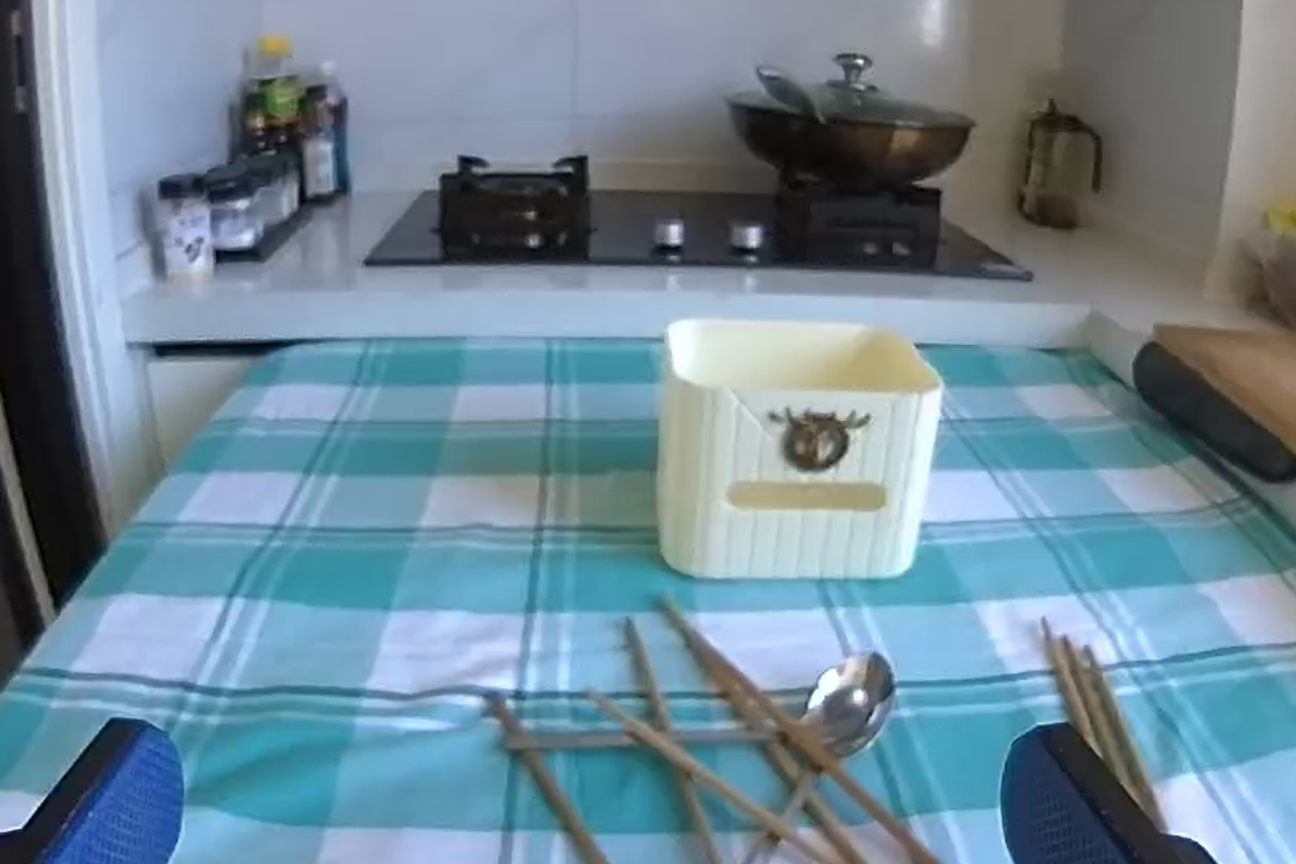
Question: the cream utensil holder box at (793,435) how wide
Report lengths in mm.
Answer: Around 160 mm, I'd say.

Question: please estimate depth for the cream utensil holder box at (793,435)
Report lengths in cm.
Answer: I'd say 54.2 cm.

